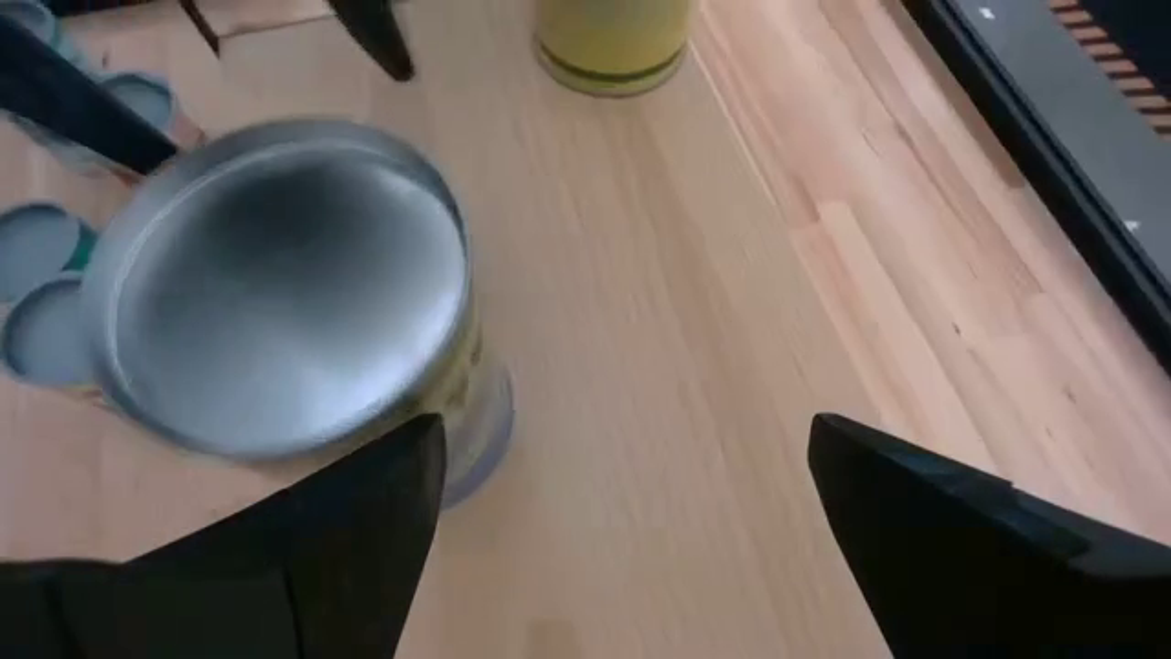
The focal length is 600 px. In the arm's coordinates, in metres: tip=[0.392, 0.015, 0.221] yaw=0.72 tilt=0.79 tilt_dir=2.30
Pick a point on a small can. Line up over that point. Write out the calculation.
Small can: at (42, 341)
Where the gripper would land: (618, 504)
Error right in the image ≈ -0.290 m
Error up in the image ≈ 0.094 m
Image right, in the arm's axes = (cos(yaw), sin(yaw)) = (cos(0.72), sin(0.72)) = (0.752, 0.659)
Image up, in the arm's axes = (-sin(yaw), cos(yaw)) = (-0.659, 0.752)
Move = error right × image right + error up × image up = -0.290 × (0.752, 0.659) + 0.094 × (-0.659, 0.752) = (-0.280, -0.120) m
Target = tip + move = (0.392, 0.015) + (-0.280, -0.120) = (0.112, -0.105) m
Length of the move = √((-0.280)² + (-0.120)²) = 0.305 m
Lined up before moving (within 0.02 m)? 0.305 ≥ 0.02, so no
